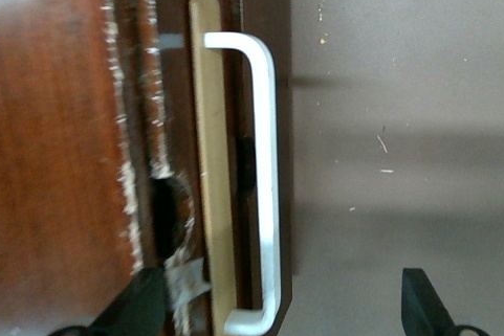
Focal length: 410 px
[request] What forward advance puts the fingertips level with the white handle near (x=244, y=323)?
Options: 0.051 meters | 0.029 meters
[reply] 0.051 meters
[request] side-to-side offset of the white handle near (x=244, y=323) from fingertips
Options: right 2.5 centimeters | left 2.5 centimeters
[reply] left 2.5 centimeters
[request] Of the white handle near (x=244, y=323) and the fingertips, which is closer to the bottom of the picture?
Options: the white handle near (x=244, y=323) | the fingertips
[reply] the white handle near (x=244, y=323)
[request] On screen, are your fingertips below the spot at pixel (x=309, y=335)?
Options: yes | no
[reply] no
